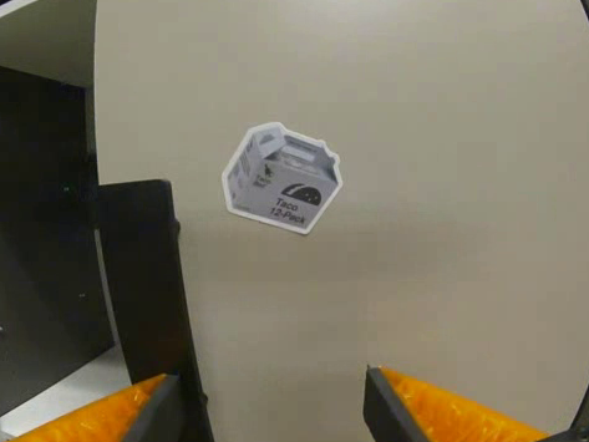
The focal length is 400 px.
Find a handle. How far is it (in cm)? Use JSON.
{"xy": [152, 304], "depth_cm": 13.6}
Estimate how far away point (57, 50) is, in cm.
36.2
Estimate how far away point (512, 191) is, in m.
0.143
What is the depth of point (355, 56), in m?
0.150
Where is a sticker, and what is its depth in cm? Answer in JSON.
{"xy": [282, 176], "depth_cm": 15.6}
